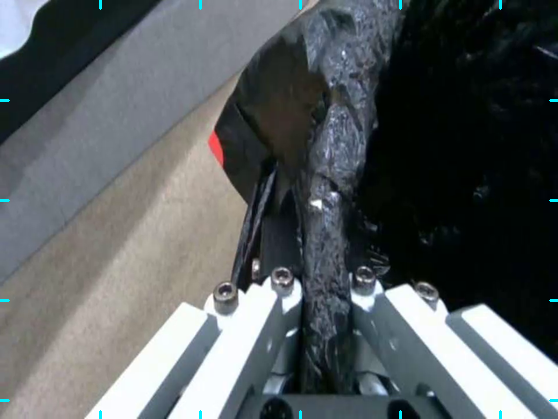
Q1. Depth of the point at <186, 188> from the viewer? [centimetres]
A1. Maybe 52.0 cm.

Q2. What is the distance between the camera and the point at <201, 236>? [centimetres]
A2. I'd say 48.2 cm.

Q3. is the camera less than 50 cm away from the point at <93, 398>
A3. Yes.

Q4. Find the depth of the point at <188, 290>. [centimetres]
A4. 44.3 cm from the camera.

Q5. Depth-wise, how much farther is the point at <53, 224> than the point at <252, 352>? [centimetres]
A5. 38.0 cm.

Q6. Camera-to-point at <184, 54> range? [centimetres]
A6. It's 51.1 cm away.

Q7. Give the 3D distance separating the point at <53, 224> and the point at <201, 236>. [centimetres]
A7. Just about 23.3 cm.

